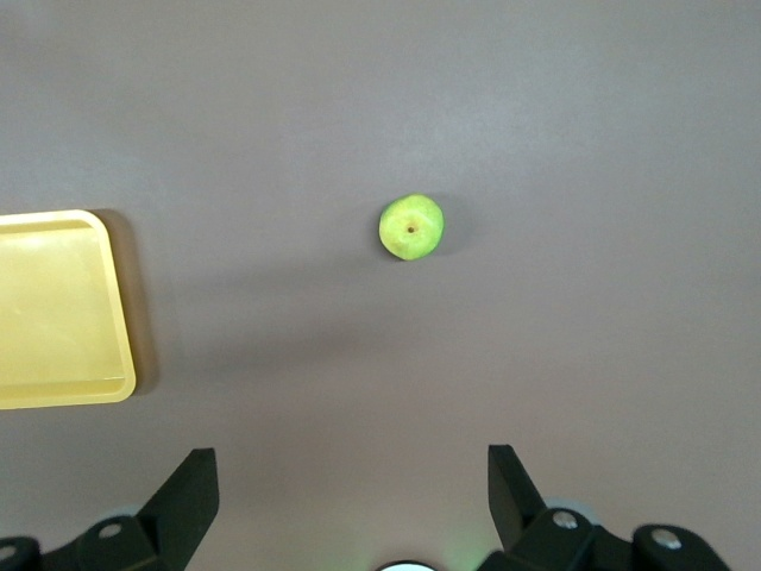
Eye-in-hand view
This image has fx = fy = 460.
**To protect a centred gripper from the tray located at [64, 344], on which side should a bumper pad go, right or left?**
left

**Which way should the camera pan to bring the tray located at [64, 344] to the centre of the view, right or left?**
left

